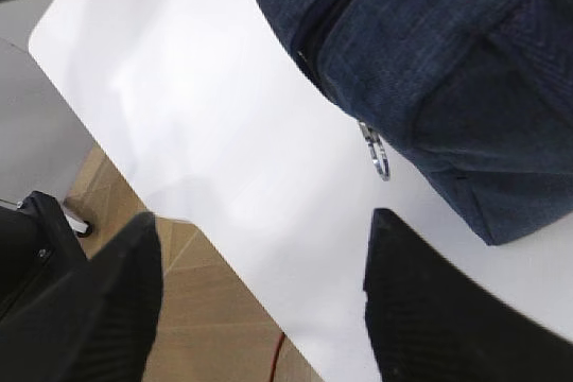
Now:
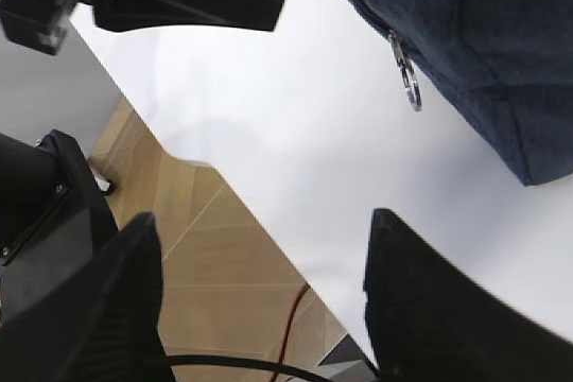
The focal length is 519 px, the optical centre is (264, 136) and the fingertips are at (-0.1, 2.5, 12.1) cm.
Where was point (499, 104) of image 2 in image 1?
[458, 182]
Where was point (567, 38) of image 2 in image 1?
[507, 147]
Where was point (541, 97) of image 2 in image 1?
[493, 179]
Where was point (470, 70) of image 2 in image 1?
[428, 162]
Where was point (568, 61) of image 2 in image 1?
[510, 159]
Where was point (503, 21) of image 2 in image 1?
[451, 137]
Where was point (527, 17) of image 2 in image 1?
[472, 134]
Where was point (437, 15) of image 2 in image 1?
[394, 131]
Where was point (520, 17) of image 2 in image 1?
[465, 133]
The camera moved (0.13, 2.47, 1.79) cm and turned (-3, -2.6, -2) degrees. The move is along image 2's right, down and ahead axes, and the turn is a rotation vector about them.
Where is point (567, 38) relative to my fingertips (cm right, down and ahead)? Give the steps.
Match in image 1: (507, 147)
Lens distortion: small
Without the rotation = (507, 147) rotated by (3, 2.6, 2) degrees = (536, 129)
Parallax in y = 129 - 38 = 91 px
Pixels from centre = 129 - 136 = -7 px
Depth = (focal length * move down - pixels from centre * move ahead) / parallax = (519 * 2.47 - (-7) * 1.79) / 91 = (1281.93 - (-12.53)) / 91 = 1294.46 / 91 = 14.2 cm
Right of the camera = (x - centre x) * depth / focal length = (567 - 264) * 14.2 / 519 = 8.3 cm
Down from the camera = (y - centre y) * depth / focal length = (38 - 136) * 14.2 / 519 = -2.7 cm
Offset = (right, down, depth) - fingertips = (8.3, -2.7, 14.2) - (-0.1, 2.5, 12.1) = (8.4, -5.2, 2.1) cm
Between the fingers? no
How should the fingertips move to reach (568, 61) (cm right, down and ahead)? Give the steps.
Match in image 1: (510, 159)
Lens distortion: small
Without the rotation = (510, 159) rotated by (3, 2.6, 2) degrees = (539, 141)
Parallax in y = 141 - 61 = 80 px
Pixels from centre = 141 - 136 = 5 px
Depth = (focal length * move down - pixels from centre * move ahead) / parallax = (519 * 2.47 - 5 * 1.79) / 80 = (1281.93 - 8.95) / 80 = 1272.98 / 80 = 15.9 cm
Right of the camera = (x - centre x) * depth / focal length = (568 - 264) * 15.9 / 519 = 9.3 cm
Down from the camera = (y - centre y) * depth / focal length = (61 - 136) * 15.9 / 519 = -2.3 cm
Offset = (right, down, depth) - fingertips = (9.3, -2.3, 15.9) - (-0.1, 2.5, 12.1) = (9.4, -4.8, 3.8) cm
Between the fingers? no
